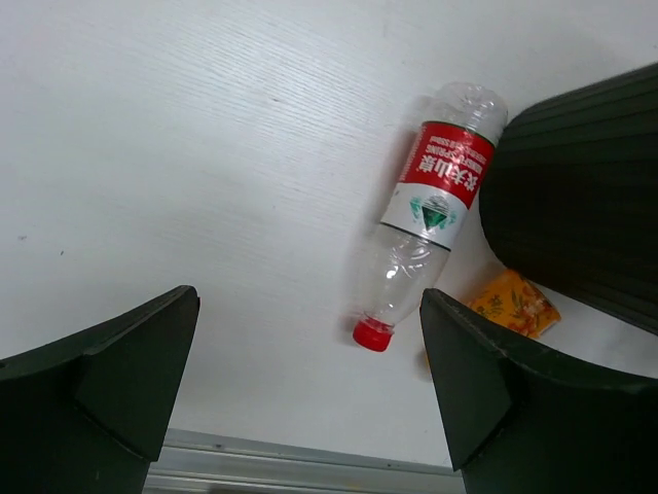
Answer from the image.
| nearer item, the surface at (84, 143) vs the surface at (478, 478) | The surface at (478, 478) |
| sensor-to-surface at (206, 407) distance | 353 mm |
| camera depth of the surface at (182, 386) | 344 mm |
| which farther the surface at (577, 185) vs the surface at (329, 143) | The surface at (329, 143) |
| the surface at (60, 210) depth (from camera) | 297 mm |
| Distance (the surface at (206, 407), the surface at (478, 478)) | 304 mm |
